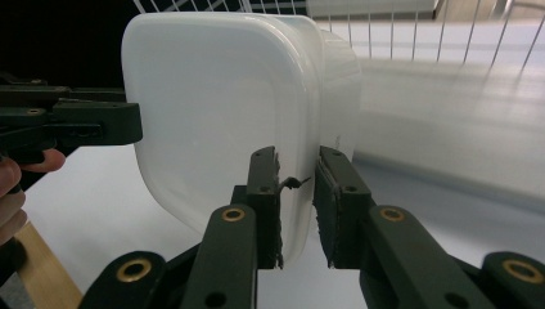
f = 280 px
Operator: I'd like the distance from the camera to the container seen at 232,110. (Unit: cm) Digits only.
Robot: 12.6
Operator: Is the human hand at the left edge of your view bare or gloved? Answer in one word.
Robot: Bare
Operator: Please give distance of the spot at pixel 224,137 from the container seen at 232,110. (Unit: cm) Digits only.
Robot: 1.7
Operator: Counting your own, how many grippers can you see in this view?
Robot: There are two grippers in view.
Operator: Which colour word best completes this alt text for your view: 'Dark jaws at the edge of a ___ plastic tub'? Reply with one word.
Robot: White
